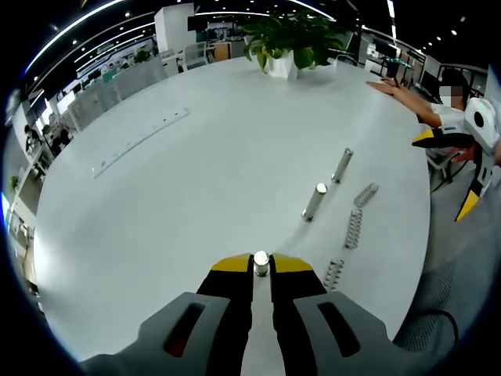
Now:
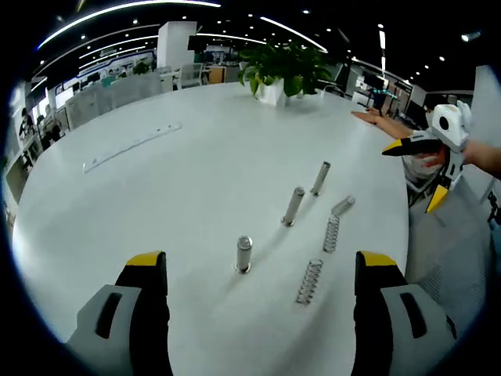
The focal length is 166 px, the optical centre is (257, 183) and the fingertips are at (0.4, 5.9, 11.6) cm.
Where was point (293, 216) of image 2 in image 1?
[314, 211]
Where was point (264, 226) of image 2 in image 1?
[284, 222]
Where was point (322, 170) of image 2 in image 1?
[344, 158]
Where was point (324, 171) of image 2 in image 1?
[346, 159]
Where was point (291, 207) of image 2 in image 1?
[312, 204]
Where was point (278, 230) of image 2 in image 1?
[298, 227]
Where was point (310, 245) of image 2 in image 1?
[331, 242]
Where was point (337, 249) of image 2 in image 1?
[359, 245]
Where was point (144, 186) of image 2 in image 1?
[156, 185]
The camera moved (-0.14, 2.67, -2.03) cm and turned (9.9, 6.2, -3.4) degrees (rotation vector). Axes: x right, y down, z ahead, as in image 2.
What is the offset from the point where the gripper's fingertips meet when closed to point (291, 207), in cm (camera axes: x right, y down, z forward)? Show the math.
Same point in image 1: (312, 204)
Lens distortion: small
Corrected for the turn = (312, 204) rotated by (-9.9, -6.2, 3.4) degrees = (292, 236)
Parallax in y = 236 - 207 = 29 px
Pixels from centre = 236 - 183 = 53 px
Depth = (focal length * move down - pixels from centre * move ahead) / parallax = (166 * 2.67 - 53 * (-2.03)) / 29 = (443.22 - (-107.59)) / 29 = 550.81 / 29 = 19.0 cm
Right of the camera ~ 3.9 cm
Down from the camera ~ 2.9 cm
Offset = (right, down, depth) - fingertips = (3.9, 2.9, 19.0) - (0.4, 5.9, 11.6) = (3.5, -3.0, 7.4) cm
If I closed now, would that point be between the fingertips? no
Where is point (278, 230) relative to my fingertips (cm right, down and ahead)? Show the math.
Same point in image 1: (298, 227)
Lens distortion: small
Corrected for the turn = (298, 227) rotated by (-9.9, -6.2, 3.4) degrees = (278, 260)
Parallax in y = 260 - 230 = 30 px
Pixels from centre = 260 - 183 = 77 px
Depth = (focal length * move down - pixels from centre * move ahead) / parallax = (166 * 2.67 - 77 * (-2.03)) / 30 = (443.22 - (-156.31)) / 30 = 599.53 / 30 = 20.0 cm
Right of the camera ~ 2.5 cm
Down from the camera ~ 5.9 cm
Offset = (right, down, depth) - fingertips = (2.5, 5.9, 20.0) - (0.4, 5.9, 11.6) = (2.1, 0.0, 8.4) cm
If I closed now, would that point be between the fingertips? no
